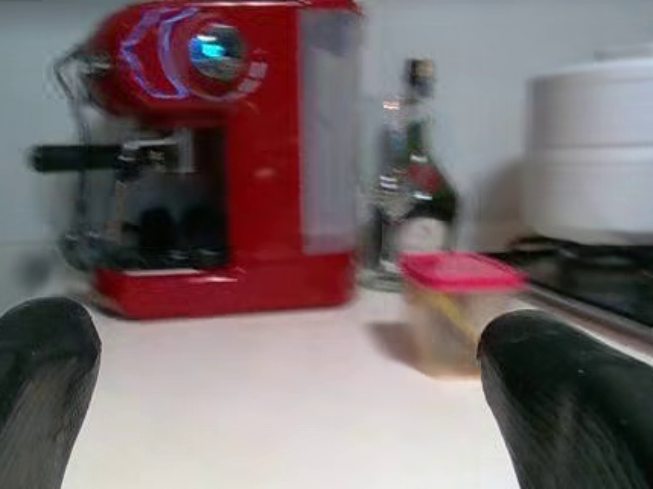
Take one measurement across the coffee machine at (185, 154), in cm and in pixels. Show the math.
Actual size: about 31.5 cm
Opposite edges: (32, 151), (354, 159)
Size in the image = sqrt((354 - 32)^2 + (159 - 151)^2) = 322 px
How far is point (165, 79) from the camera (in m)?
0.521
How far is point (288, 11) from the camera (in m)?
0.518
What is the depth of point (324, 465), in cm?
28.4
